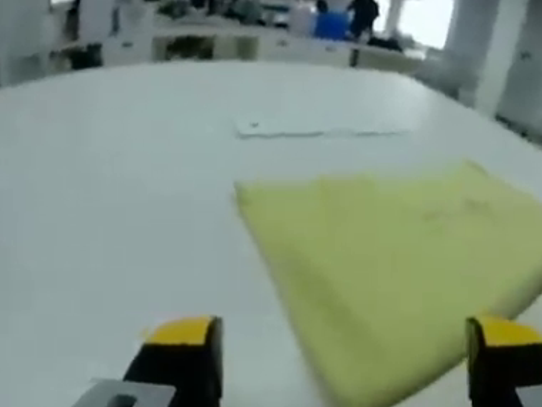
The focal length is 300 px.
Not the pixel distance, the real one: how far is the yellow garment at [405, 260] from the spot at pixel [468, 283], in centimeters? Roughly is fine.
6
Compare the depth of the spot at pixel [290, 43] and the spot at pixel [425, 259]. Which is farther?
spot at pixel [290, 43]
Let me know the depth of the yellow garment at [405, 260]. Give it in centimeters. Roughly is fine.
23
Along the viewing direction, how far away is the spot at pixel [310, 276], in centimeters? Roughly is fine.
21
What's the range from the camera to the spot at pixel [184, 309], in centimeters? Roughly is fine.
19
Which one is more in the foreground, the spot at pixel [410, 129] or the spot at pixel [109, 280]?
spot at pixel [109, 280]
